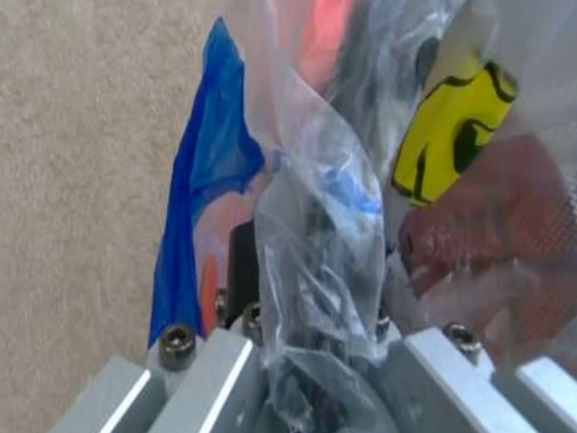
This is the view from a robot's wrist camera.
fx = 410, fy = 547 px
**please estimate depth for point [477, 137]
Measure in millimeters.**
153

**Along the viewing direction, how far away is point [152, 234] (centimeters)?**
38.7

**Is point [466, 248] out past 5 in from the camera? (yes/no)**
yes

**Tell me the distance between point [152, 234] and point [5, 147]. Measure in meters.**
0.140

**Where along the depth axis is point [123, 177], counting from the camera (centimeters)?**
38.3

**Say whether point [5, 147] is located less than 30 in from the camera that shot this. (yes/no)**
yes

